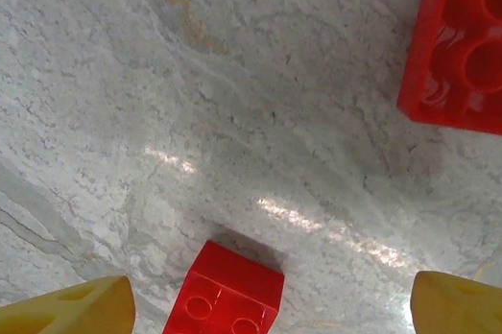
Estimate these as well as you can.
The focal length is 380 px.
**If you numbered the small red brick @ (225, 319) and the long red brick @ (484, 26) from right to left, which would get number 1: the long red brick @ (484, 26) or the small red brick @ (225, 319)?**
The long red brick.

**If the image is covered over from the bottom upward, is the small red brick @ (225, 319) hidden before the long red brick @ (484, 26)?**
Yes.

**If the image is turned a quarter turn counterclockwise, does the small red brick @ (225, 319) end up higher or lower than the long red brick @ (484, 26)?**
Lower.

